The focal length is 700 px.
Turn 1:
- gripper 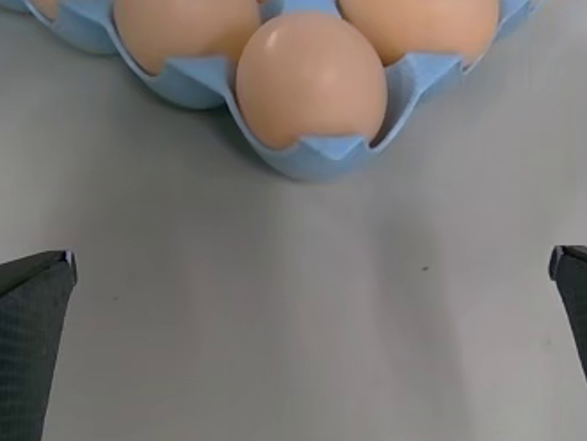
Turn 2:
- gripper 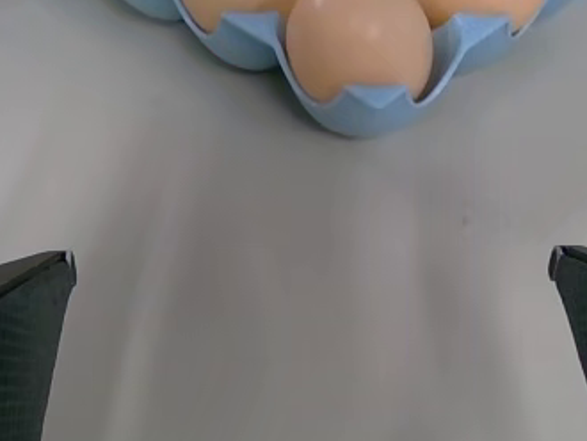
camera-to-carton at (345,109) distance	8 inches
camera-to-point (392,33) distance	7 inches
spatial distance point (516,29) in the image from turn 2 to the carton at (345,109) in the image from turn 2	3 inches
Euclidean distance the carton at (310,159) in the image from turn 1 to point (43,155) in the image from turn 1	3 inches
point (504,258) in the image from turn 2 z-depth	7 inches
